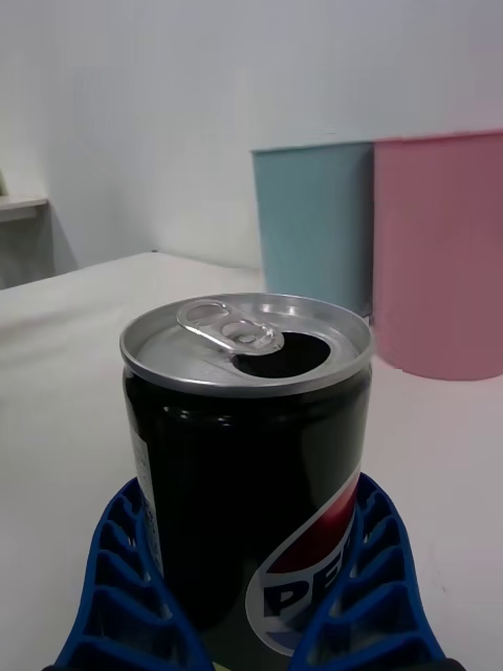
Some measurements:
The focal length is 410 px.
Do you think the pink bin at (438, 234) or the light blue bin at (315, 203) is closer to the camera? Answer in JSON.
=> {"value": "pink bin"}
